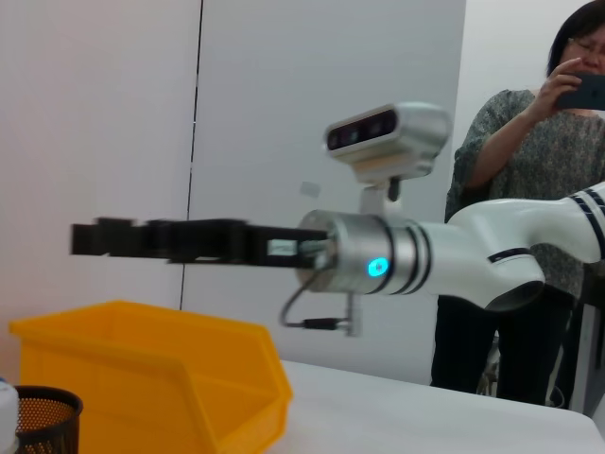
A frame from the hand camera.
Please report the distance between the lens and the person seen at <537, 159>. around 1162 mm
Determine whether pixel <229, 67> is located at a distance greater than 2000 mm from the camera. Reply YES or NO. NO
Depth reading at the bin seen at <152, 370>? around 446 mm
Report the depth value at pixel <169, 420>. around 445 mm
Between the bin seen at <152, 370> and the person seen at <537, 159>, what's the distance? around 963 mm
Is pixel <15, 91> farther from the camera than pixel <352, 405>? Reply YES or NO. NO
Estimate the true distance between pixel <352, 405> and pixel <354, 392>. around 43 mm
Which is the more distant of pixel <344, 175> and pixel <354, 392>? pixel <344, 175>
